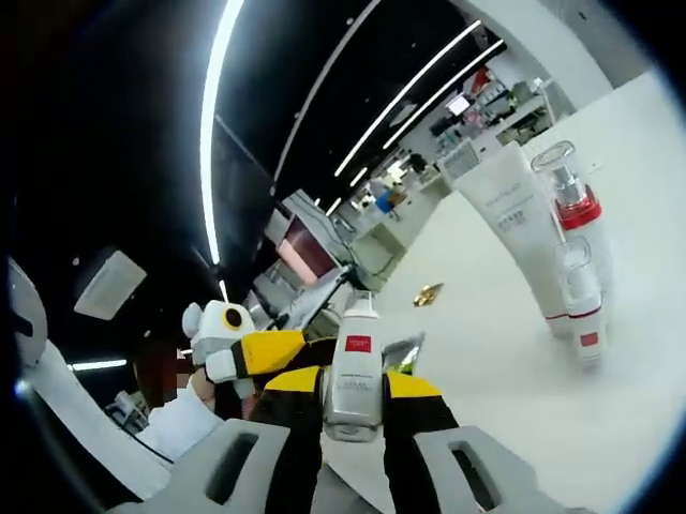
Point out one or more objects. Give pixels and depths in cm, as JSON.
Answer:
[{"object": "silver pump bottle", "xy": [355, 369], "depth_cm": 9.9}]

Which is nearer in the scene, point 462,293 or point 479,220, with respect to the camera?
point 462,293

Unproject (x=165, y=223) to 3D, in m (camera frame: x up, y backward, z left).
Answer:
(0.556, -2.058, 2.392)

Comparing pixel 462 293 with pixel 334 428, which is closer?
pixel 334 428

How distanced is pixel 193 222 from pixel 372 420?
336.4cm

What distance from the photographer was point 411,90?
11.762 ft

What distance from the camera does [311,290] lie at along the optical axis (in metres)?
0.934

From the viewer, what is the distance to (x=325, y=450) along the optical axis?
0.914 ft

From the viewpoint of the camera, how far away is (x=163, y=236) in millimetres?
2164

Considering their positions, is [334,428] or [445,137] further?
[445,137]

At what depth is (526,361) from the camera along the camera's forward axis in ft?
0.566

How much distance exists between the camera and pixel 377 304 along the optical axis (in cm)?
67.1

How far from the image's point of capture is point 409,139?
4529 millimetres

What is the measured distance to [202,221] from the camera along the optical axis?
2.617m

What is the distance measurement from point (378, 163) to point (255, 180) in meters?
4.930

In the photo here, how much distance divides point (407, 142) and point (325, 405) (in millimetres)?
5505

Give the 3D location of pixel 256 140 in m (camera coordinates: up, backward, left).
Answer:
(1.770, -2.587, 1.390)

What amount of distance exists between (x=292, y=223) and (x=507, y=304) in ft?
2.246
